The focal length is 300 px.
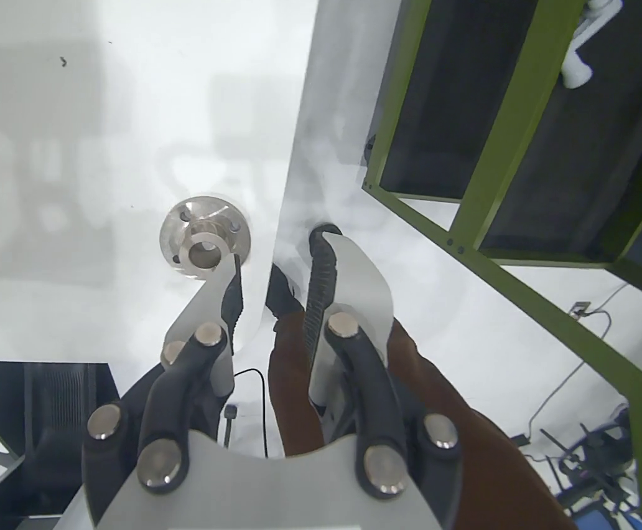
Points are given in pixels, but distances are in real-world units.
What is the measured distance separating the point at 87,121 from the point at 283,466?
176 millimetres

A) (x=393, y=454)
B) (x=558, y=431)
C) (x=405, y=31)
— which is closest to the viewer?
(x=393, y=454)

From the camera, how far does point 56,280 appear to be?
169 mm

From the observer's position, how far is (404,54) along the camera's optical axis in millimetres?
609

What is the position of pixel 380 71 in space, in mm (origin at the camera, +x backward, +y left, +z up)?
(-725, -140, 467)

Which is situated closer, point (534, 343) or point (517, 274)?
point (517, 274)

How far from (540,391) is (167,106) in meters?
2.363

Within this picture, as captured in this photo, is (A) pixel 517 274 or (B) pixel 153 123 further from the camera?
(A) pixel 517 274

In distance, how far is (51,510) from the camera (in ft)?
1.735

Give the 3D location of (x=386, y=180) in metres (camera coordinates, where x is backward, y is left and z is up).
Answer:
(-0.723, -0.147, 0.196)

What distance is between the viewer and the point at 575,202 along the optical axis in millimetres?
539

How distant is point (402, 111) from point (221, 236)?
62.3cm

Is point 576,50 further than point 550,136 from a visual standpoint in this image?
No

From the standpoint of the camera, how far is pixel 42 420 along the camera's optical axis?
0.558m

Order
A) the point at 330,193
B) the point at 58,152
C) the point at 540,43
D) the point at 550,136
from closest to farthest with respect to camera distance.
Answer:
1. the point at 58,152
2. the point at 540,43
3. the point at 550,136
4. the point at 330,193

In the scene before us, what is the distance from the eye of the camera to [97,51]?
0.394 feet

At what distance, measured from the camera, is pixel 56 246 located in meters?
0.158

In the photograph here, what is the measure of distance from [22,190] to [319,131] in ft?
2.292

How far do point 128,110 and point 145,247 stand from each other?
3.12 inches

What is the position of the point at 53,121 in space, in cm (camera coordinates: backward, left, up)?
(-12.8, 13.5, 7.3)

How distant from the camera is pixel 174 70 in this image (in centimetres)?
13.3

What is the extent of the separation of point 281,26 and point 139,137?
0.091 m

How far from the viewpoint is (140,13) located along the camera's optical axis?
0.118 metres
